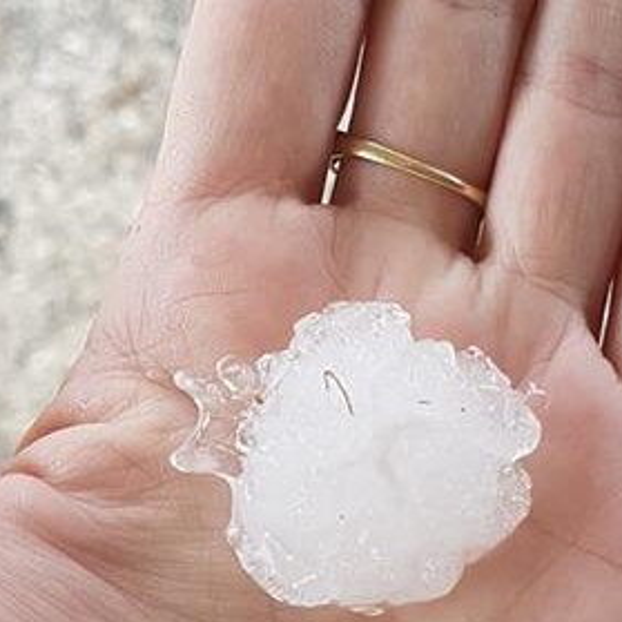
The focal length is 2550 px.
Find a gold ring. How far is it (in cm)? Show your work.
Location: (402, 166)
Edge pixels: (337, 143), (484, 195)
Apparent size = √((484 − 337)² + (195 − 143)²) = 156 px
Actual size ≈ 2.0 cm
Depth = focal length × actual size ÷ apparent size = 2550 × 2.0 ÷ 156 = 32.7 cm
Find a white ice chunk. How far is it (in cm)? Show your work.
Location: (364, 458)
Edge pixels: (186, 444), (529, 480)
Apparent size = √((529 − 186)² + (480 − 444)²) = 345 px
Actual size ≈ 4.0 cm
Depth = focal length × actual size ÷ apparent size = 2550 × 4.0 ÷ 345 = 29.6 cm
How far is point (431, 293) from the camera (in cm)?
31.4
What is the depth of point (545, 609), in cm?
28.8
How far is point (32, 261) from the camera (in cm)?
41.5
